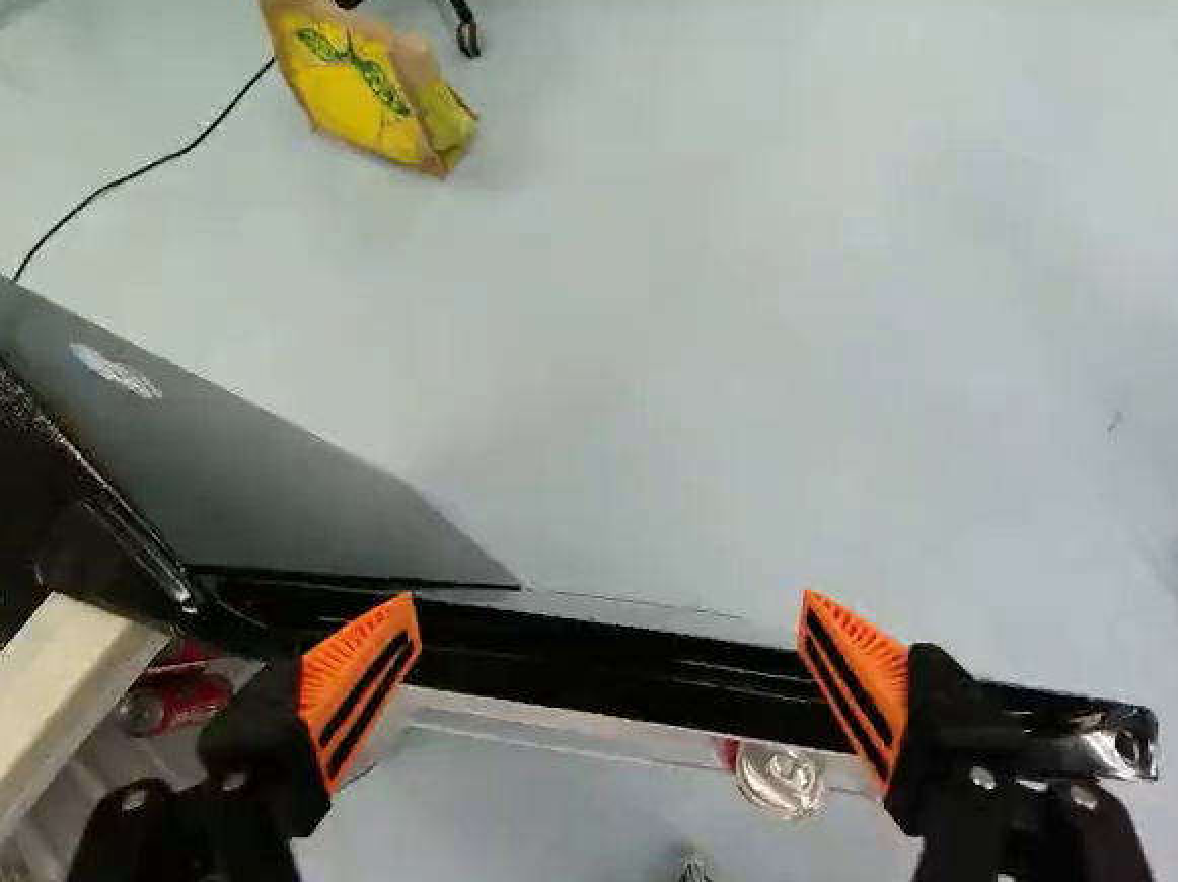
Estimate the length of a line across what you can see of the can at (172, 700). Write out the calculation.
True size: about 5.5 cm
Edge pixels: (167, 679), (179, 726)
Size in pixels = sqrt((179 - 167)^2 + (726 - 679)^2) = 49 px
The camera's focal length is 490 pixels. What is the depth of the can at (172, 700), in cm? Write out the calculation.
Distance = focal length * true size / size in pixels = 490 * 5.5 / 49 = 55.0 cm
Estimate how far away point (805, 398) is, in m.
1.078
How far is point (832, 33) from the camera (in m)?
1.279
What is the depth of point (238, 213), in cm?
129.4
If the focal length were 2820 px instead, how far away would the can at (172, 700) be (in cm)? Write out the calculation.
Distance = focal length * true size / size in pixels = 2820 * 5.5 / 49 = 316.5 cm
